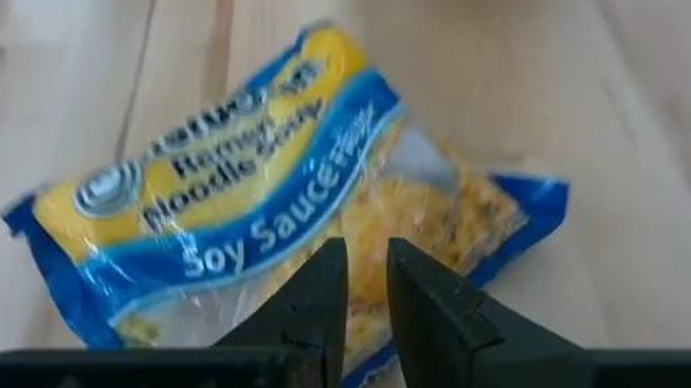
> Of pixel (124,120) and pixel (309,146), which lies nearer to the camera?
pixel (309,146)
> Answer this for the image: pixel (383,139) closer to the camera than pixel (644,189)?
yes
> Give me the depth of pixel (599,302).
15.1 cm
> How far does the camera sit from pixel (621,262)?
15.7 cm
> what depth is pixel (362,307) at
12.3 cm
> I want to know how far pixel (621,262) is from pixel (644,189).
3.2 cm
